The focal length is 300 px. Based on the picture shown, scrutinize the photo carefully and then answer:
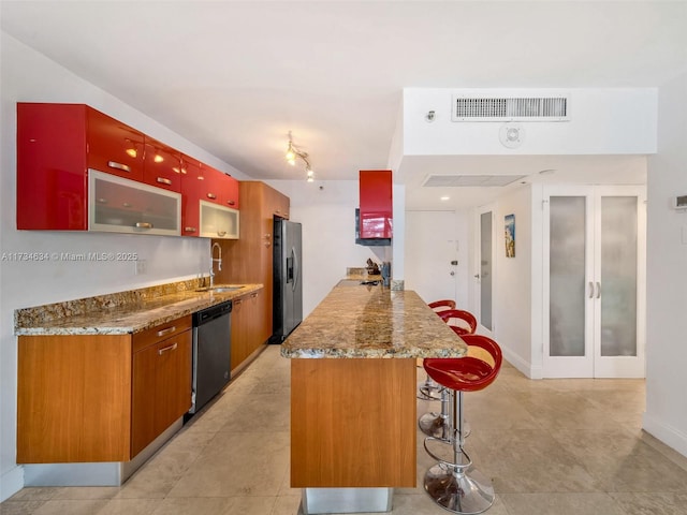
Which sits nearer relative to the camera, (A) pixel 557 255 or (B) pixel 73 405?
(B) pixel 73 405

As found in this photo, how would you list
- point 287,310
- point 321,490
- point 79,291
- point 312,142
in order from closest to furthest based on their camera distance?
point 321,490 → point 79,291 → point 312,142 → point 287,310

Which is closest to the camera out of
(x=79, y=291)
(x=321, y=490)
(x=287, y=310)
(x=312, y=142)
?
(x=321, y=490)

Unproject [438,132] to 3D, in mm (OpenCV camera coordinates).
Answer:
(676, -890, 2166)

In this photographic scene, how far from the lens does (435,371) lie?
1.67m

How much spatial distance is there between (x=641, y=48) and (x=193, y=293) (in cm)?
386

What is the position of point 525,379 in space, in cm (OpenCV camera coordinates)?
(199, 133, 332)

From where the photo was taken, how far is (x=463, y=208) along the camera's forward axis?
522cm

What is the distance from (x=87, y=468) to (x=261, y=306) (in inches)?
88.4

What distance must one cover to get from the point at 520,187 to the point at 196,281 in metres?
3.85

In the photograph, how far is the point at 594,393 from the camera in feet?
9.75

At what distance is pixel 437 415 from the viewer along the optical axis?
2.43 metres

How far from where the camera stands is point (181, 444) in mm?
2186

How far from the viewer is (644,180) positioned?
10.2 ft

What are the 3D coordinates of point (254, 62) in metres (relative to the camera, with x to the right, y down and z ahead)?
(-0.55, -1.21, 1.88)

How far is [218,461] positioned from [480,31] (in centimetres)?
300

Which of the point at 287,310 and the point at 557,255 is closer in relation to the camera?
the point at 557,255

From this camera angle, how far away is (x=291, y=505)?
1.65 m

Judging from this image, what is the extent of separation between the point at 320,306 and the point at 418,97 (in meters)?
1.68

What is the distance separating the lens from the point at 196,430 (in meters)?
2.36

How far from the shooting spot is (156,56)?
185cm

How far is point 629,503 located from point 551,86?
2.59 m

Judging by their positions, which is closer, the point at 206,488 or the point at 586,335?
the point at 206,488
